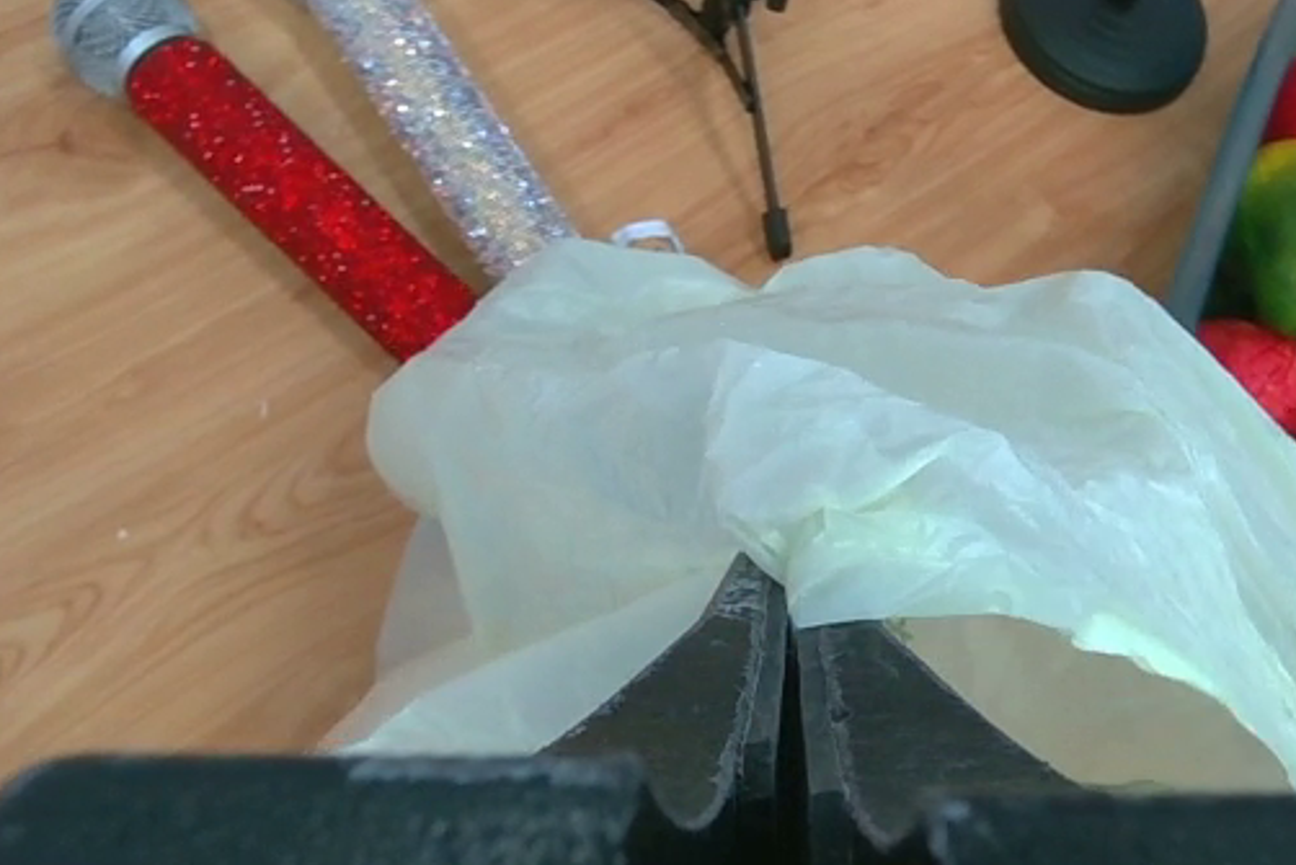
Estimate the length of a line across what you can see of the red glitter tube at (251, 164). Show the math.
Actual size ≈ 3.6 cm
Edges: (223, 193), (293, 123)
Size in pixels = √((293 − 223)² + (193 − 123)²) = 99 px
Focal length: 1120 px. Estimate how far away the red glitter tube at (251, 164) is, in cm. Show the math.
Distance from the camera = focal length × actual size / size in pixels = 1120 × 3.6 / 99 = 40.7 cm
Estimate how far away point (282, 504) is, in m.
0.41
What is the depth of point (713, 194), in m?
0.49
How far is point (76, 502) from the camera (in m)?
0.40
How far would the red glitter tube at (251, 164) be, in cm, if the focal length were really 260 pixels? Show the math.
Distance from the camera = focal length × actual size / size in pixels = 260 × 3.6 / 99 = 9.5 cm
